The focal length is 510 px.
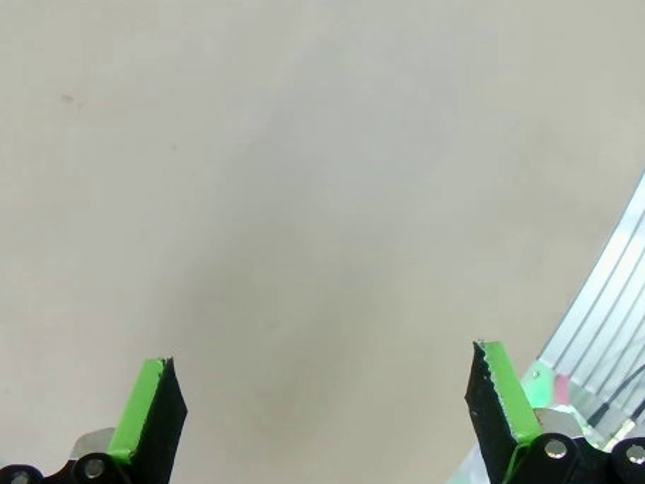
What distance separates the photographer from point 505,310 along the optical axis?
0.404 m

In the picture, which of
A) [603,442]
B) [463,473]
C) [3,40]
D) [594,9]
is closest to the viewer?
[3,40]

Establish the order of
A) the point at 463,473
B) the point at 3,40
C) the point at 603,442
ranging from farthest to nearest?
the point at 463,473
the point at 603,442
the point at 3,40

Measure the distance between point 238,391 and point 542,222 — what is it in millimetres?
281

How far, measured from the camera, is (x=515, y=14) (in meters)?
0.366

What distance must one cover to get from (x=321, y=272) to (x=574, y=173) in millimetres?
226

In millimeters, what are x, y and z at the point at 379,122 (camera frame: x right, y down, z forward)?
(42, -88, 370)

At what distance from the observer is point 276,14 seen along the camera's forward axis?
35.0 cm

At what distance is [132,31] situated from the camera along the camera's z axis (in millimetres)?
341

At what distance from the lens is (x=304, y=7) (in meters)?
0.351

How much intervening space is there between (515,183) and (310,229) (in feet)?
0.549

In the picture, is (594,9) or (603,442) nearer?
(594,9)

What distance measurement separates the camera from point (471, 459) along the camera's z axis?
586mm

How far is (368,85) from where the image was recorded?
36.5 centimetres

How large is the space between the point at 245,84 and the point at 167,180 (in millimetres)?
90

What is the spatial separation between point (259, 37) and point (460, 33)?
0.505 feet

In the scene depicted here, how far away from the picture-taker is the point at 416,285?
393 mm

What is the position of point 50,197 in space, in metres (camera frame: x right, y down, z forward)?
(-0.208, -0.033, 0.354)

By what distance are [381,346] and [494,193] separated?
0.150 m

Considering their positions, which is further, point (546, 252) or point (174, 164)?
point (546, 252)

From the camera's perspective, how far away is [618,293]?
0.579 m

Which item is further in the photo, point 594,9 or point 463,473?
point 463,473

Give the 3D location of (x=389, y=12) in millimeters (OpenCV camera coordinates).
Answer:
(51, -173, 357)
